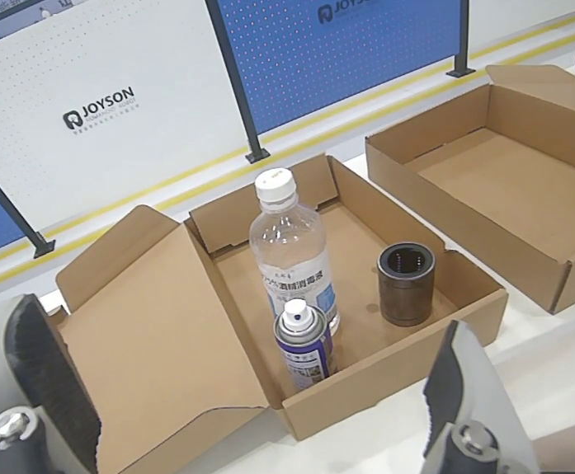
Question: I want to know how far the spot at pixel (369, 84) is from the bottle located at (295, 246). Report lengths in centimetres.
Answer: 258 cm

Question: The bottle located at (295, 246) is how far from the camera (centimetres)?
Answer: 33 cm

Question: Which has more distance from the camera: the spot at pixel (137, 121) or the spot at pixel (369, 84)?
Answer: the spot at pixel (369, 84)

